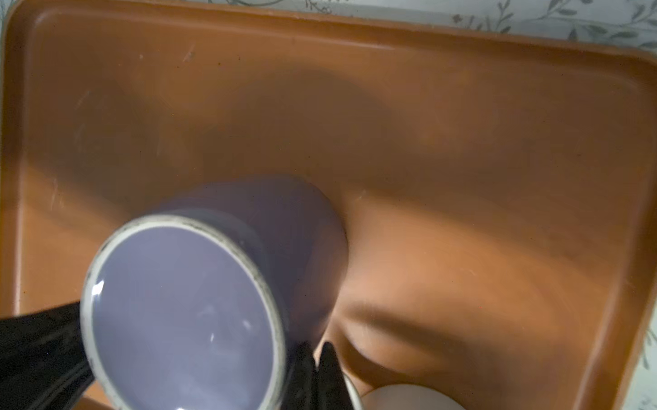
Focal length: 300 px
Give me the range from the camera to the purple mug seen at [186, 330]. (in centimetres) Round it. Reply in plain English.
The purple mug seen at [186, 330] sits about 10 centimetres away.
Measure how far the surface at [133, 319] and the purple mug seen at [186, 330] are from each other. (in centimetres) Round it. Reply in plain English.
My estimate is 2 centimetres.
Need depth of the surface at [235, 380] from the camera. (in centimetres) Round it. Reply in plain English.
Its depth is about 10 centimetres.
Please determine how far apart the surface at [389, 187] and the surface at [316, 338] are. (in centimetres) Round it. Reply in plain English.
Close to 8 centimetres.
